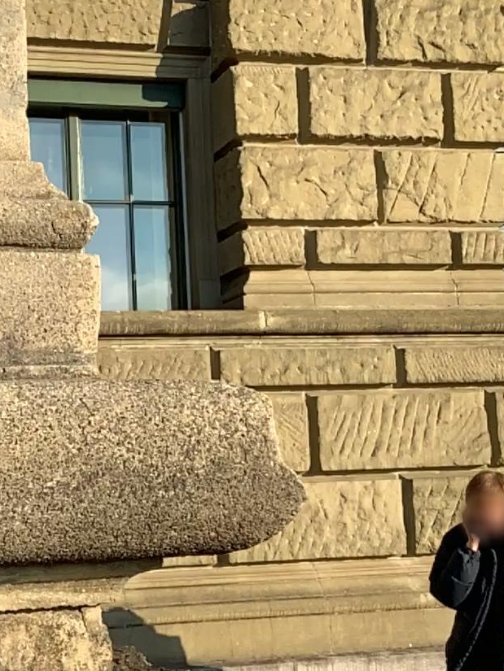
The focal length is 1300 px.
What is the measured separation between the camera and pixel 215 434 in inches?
39.9

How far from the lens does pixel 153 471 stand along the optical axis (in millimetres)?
996

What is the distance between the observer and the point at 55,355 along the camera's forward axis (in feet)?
3.69

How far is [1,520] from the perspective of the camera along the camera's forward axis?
3.19 feet
